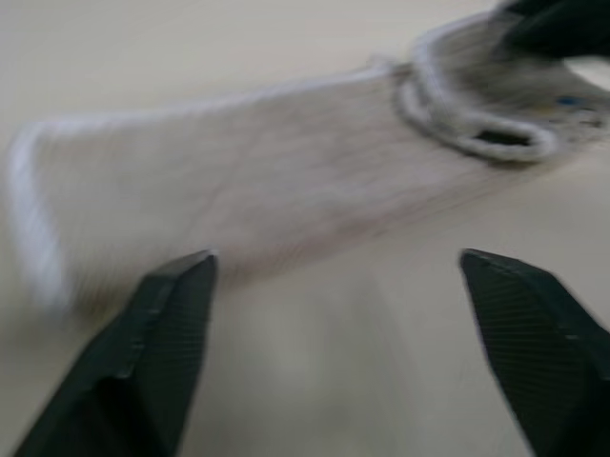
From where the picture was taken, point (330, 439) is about 0.099 meters away.
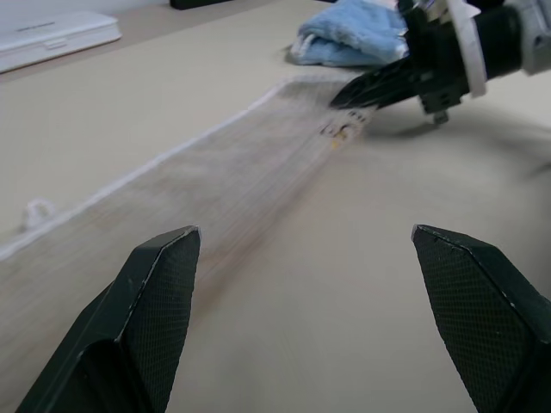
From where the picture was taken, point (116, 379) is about 0.058 meters away.
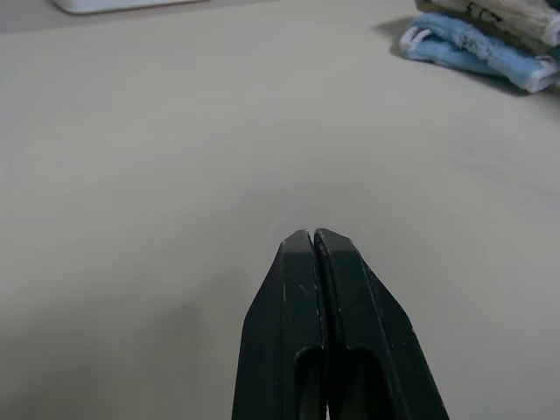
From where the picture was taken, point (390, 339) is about 0.060 meters away.
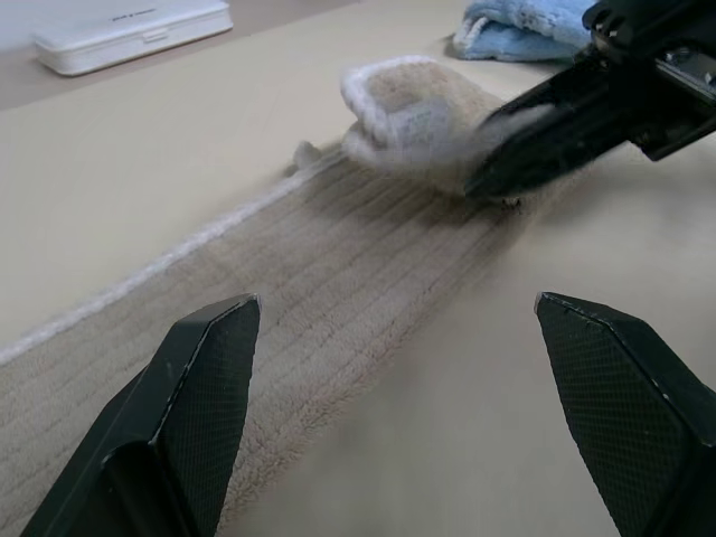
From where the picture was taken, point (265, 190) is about 0.236 meters away.
